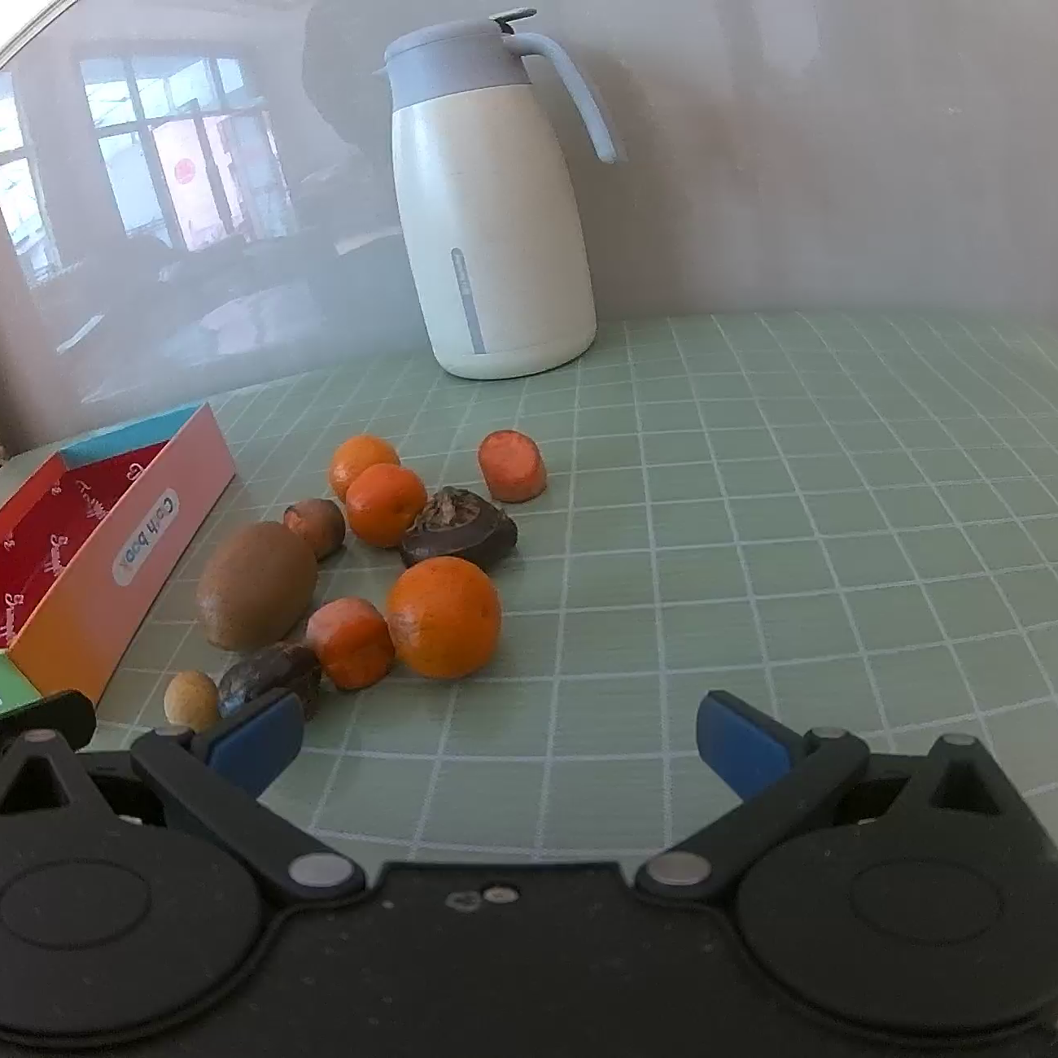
### If the camera fired its flash, would the orange at (441, 611) catch less of that light than the jug at (482, 181)?
No

### Consider two claims. First: the orange at (441, 611) is farther from the lens than the jug at (482, 181). Second: the jug at (482, 181) is farther from the lens than the orange at (441, 611). Which one is wrong, the second claim or the first claim?
The first claim

